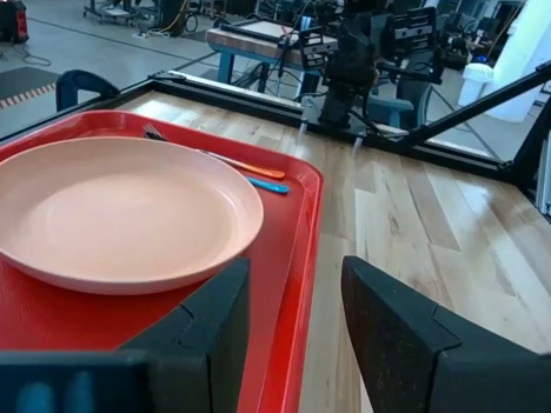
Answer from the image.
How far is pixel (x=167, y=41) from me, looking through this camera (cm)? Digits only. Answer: 512.1
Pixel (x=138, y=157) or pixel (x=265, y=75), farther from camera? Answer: pixel (x=265, y=75)
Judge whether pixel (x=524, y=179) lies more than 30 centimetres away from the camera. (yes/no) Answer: Yes
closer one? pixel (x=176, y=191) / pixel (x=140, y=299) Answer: pixel (x=140, y=299)
